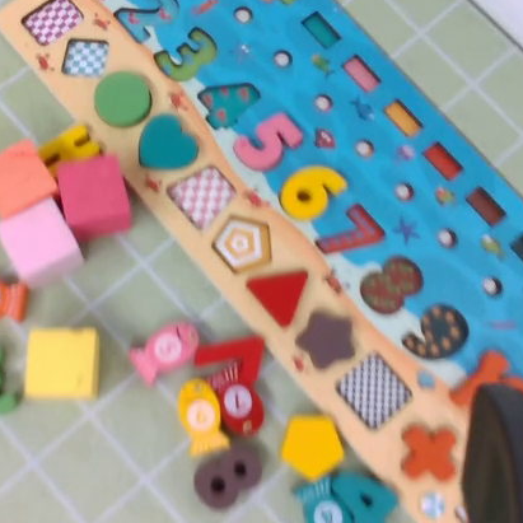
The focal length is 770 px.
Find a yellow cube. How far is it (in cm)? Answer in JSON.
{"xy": [61, 354], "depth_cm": 41.1}
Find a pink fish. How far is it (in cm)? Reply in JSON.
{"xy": [174, 344], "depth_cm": 44.0}
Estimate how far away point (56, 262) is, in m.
0.429
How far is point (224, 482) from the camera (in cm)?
42.4
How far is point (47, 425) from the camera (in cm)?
43.3
